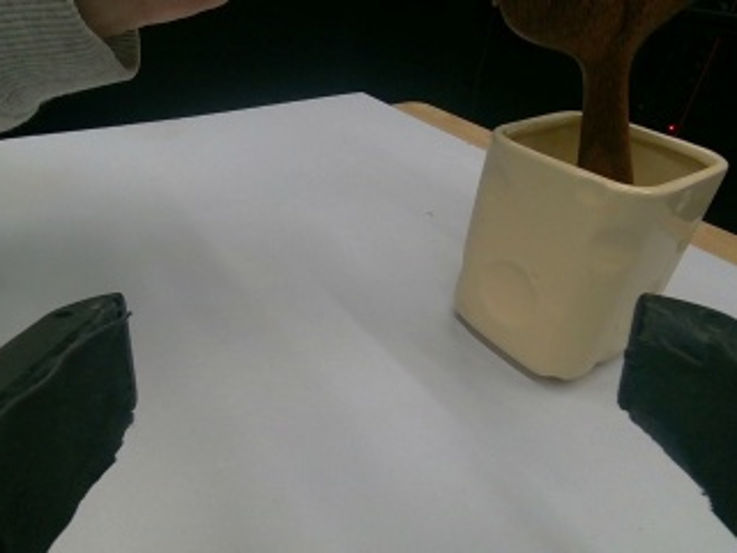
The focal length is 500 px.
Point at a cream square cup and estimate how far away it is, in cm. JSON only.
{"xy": [579, 236], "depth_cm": 20.2}
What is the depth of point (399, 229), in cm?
37.1
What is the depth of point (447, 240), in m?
0.36
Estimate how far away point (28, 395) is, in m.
0.06
